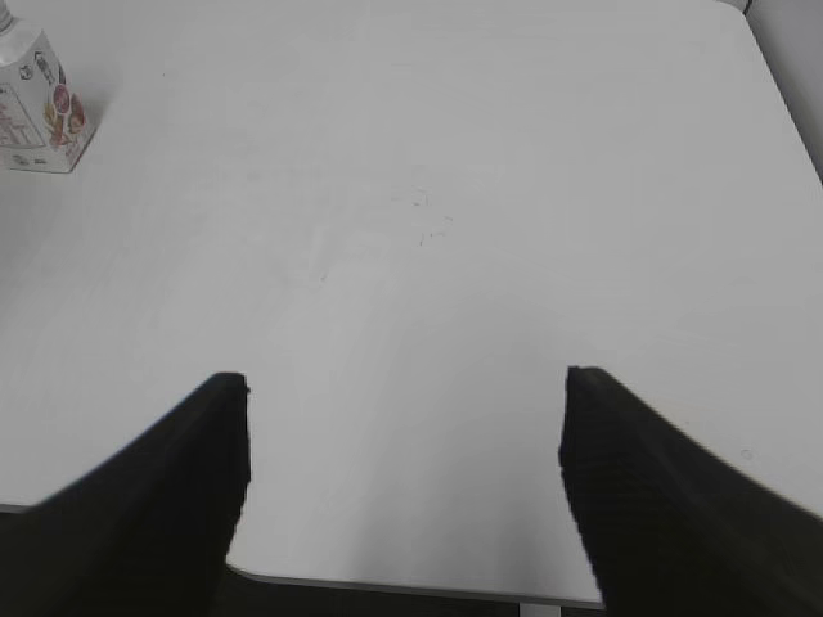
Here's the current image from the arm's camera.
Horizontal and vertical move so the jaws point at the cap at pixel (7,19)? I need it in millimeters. 244 millimetres left, then 60 millimetres up
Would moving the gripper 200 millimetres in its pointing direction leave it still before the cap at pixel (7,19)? yes
